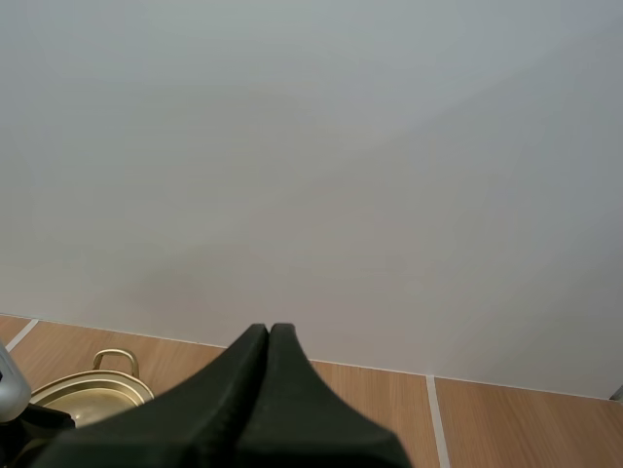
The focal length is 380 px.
depth to pixel (487,38): 291 millimetres.
pixel (421,307) → pixel (369,202) length: 167 millimetres.
measured depth of pixel (418,257): 426 millimetres.
spatial distance pixel (487,38) to pixel (166,193): 339 millimetres.
pixel (418,257) distance from pixel (437,78): 193 millimetres.
nearest to cam (pixel (369,202)|pixel (421,307)): Pixel (369,202).
pixel (113,212) distance from lens: 440 millimetres.
pixel (166,193) depth (from camera): 415 millimetres.
